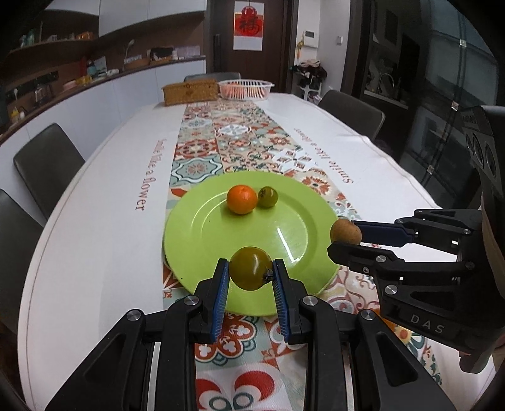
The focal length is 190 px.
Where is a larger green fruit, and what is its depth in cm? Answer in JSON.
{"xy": [251, 268], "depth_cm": 10.8}
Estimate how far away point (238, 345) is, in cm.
15.1
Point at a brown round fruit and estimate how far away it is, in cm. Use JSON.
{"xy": [346, 232], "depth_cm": 13.5}
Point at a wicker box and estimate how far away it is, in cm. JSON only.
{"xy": [190, 91], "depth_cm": 71.8}
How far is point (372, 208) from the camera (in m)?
0.291
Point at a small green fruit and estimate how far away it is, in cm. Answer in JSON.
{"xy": [267, 196], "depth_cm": 26.0}
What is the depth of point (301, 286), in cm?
9.0
